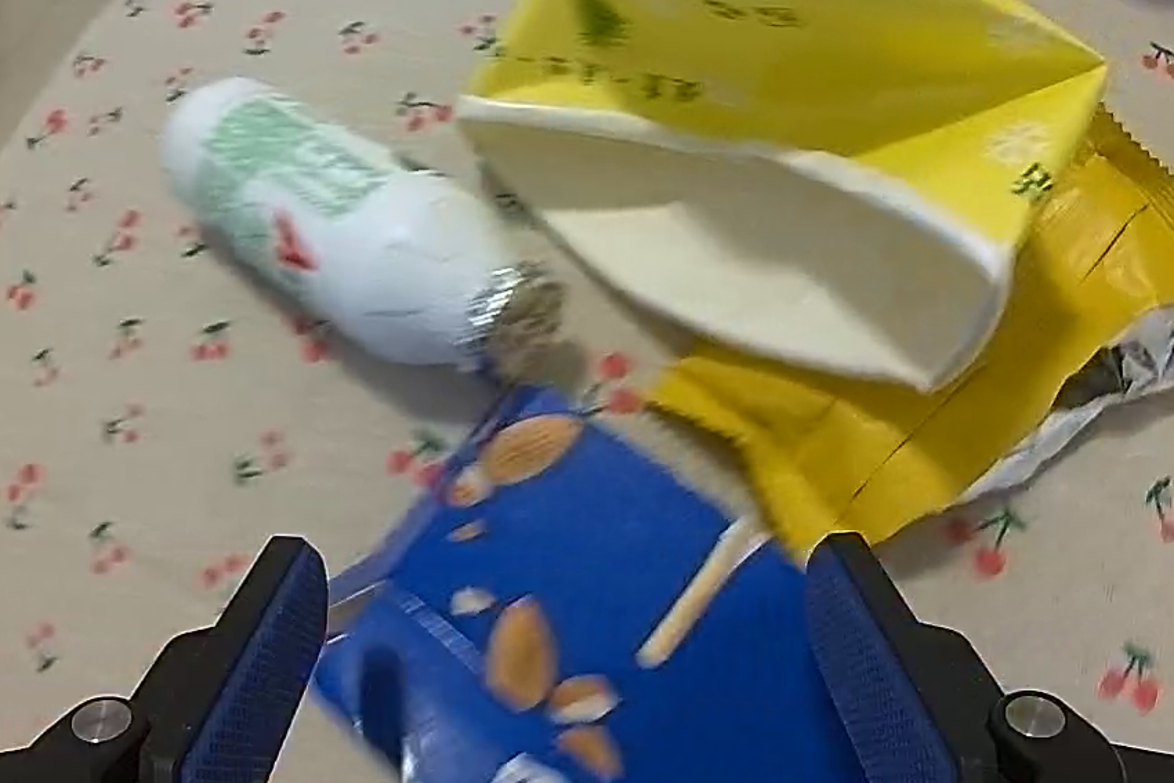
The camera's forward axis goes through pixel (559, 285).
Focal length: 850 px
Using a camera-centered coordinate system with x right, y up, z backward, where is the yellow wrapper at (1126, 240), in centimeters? (11.5, 1.9, -14.9)
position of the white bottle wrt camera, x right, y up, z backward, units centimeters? (-3.4, 1.5, -15.7)
